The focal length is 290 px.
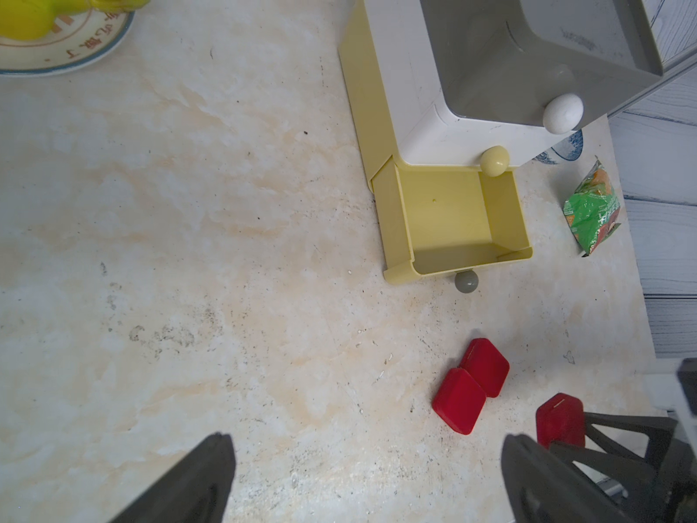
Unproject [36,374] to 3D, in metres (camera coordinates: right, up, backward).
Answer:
(-0.226, -0.076, -0.215)

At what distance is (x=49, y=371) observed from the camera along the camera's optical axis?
218 mm

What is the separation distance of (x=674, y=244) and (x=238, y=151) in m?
0.85

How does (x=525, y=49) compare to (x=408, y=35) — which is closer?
(x=525, y=49)

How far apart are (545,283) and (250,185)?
468mm

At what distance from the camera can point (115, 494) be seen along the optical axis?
0.710ft

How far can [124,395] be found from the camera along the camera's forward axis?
231 millimetres

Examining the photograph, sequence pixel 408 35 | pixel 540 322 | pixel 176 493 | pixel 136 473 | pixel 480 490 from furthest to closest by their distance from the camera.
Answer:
pixel 540 322 > pixel 480 490 > pixel 408 35 > pixel 136 473 > pixel 176 493

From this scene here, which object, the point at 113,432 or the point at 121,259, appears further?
the point at 121,259

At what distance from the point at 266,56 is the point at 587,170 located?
0.65m

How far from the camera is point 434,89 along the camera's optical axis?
246 millimetres

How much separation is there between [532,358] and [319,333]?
0.34 meters

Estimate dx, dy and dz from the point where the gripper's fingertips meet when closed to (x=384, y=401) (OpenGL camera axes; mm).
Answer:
(36, -91, -224)

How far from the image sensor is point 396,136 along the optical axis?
298 millimetres

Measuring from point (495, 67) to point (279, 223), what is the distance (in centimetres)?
22.2

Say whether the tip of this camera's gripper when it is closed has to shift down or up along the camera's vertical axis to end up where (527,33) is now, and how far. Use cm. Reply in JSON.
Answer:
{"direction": "up", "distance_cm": 18.6}

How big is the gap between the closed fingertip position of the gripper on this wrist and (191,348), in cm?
21.5

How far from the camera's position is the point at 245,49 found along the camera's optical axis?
0.34m

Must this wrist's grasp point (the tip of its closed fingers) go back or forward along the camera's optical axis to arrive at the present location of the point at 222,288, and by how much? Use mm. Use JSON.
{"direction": "forward", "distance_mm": 183}

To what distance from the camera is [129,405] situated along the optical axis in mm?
231

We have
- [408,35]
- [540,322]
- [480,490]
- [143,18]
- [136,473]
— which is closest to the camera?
[136,473]

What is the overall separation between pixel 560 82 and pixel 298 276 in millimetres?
272

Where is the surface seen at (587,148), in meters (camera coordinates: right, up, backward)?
(0.513, 0.225, -0.621)

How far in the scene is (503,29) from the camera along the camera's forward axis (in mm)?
190

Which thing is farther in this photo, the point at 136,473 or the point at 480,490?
the point at 480,490

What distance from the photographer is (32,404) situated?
211 mm

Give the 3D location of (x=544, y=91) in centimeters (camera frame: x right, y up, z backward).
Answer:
(15.5, 12.5, -23.1)
